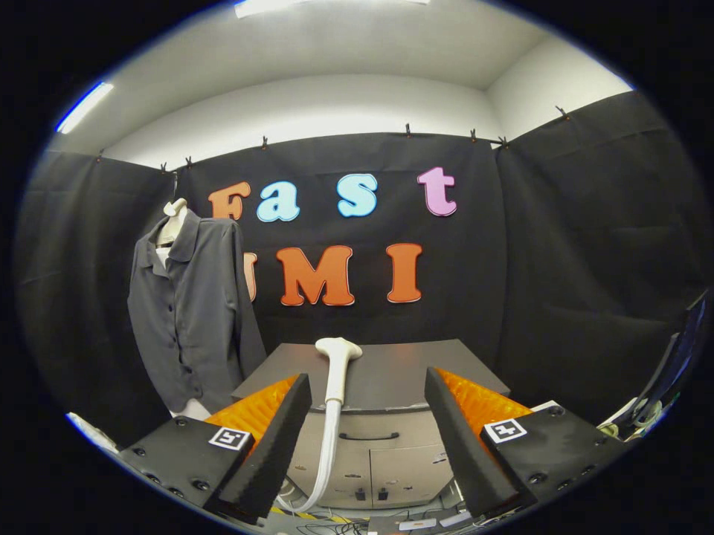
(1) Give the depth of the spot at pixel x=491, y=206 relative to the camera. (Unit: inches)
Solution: 43.9
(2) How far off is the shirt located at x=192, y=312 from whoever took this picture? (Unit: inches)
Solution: 20.1
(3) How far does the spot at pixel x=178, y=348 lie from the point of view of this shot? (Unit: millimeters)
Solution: 494
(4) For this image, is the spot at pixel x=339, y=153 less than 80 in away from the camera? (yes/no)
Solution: Yes.
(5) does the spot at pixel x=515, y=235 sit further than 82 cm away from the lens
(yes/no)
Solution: Yes.
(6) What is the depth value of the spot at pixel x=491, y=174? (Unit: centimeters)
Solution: 110.7
